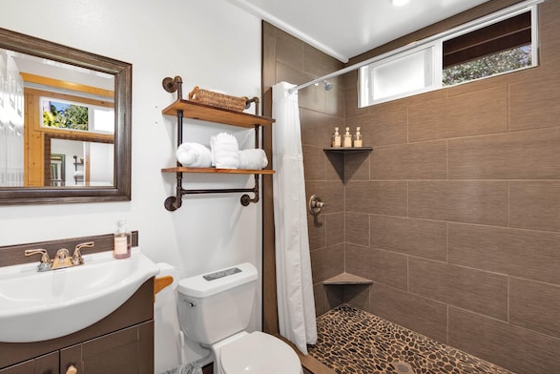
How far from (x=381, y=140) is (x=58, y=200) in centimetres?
218

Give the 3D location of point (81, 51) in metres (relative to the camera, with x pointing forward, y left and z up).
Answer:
(1.20, 0.90, 0.61)

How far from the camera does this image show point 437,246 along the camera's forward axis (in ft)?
6.64

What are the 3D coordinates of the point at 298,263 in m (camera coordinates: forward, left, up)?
(1.85, -0.12, -0.51)

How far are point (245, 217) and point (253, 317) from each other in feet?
2.25

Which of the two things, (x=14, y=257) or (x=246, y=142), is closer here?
(x=14, y=257)

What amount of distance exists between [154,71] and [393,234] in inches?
80.5

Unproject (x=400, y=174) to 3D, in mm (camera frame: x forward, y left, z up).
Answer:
(2197, -949, 104)

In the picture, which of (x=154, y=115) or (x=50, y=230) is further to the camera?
(x=154, y=115)

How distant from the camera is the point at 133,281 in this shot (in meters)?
0.97

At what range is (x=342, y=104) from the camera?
2.56 m

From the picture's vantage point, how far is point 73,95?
1.21 m

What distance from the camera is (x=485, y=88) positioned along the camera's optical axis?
1.79 meters

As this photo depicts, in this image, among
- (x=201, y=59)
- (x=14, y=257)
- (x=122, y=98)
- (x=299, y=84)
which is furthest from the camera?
(x=299, y=84)

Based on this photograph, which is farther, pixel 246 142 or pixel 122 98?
pixel 246 142

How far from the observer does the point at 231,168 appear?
146 centimetres

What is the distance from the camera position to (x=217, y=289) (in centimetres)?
142

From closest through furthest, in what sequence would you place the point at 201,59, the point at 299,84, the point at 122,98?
the point at 122,98 < the point at 201,59 < the point at 299,84

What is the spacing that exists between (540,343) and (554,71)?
1.55 meters

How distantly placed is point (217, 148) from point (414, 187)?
1.54 m

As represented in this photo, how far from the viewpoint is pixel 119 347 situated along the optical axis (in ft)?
3.35

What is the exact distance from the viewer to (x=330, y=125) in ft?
7.97

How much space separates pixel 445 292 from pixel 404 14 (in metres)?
1.97
